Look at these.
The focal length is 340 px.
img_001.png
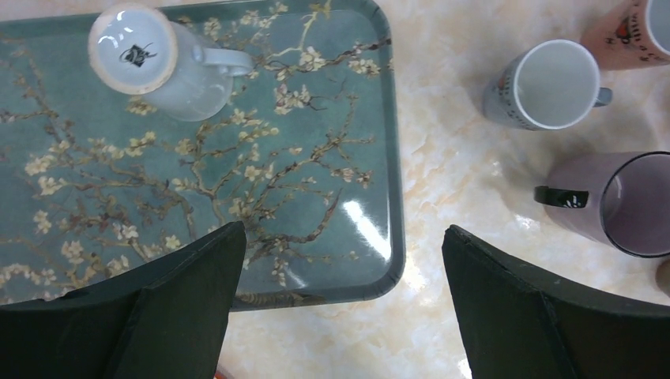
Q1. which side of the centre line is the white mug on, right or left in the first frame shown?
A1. left

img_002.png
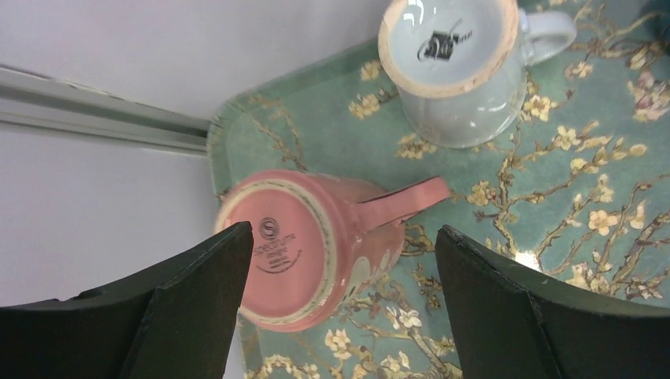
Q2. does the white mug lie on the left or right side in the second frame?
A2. right

